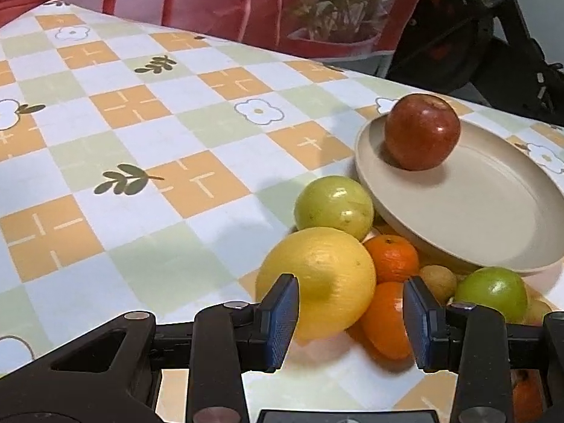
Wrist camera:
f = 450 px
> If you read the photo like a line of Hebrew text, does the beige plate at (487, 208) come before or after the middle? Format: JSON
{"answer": "before"}
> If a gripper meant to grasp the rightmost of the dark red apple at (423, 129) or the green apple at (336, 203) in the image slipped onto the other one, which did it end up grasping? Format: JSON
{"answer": "the green apple"}
